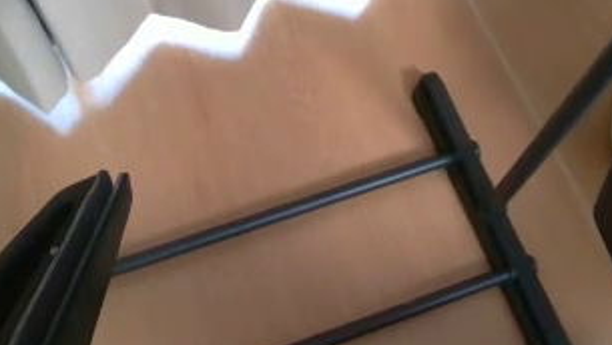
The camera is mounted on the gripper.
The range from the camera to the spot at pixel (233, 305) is 0.78 m.
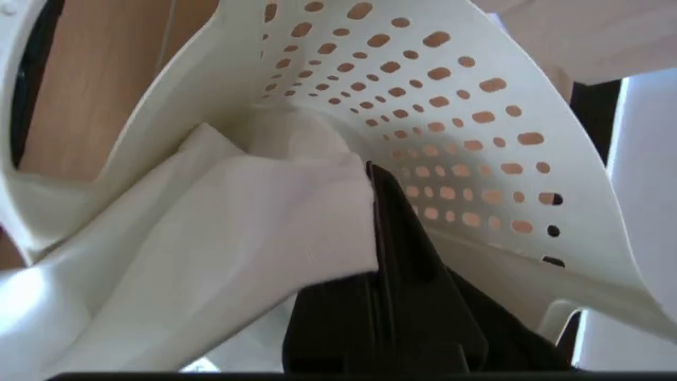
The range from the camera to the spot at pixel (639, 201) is 0.65 m.
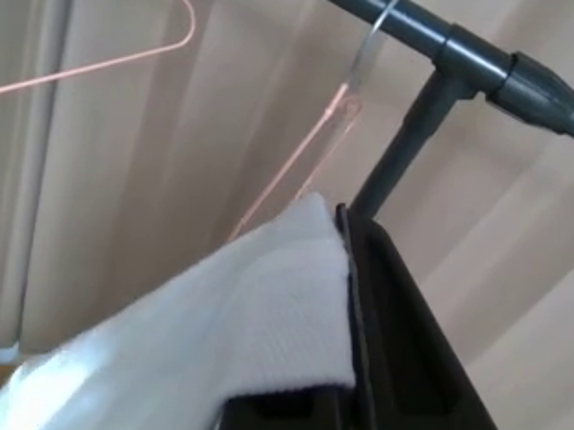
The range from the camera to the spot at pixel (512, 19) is 0.70 m.
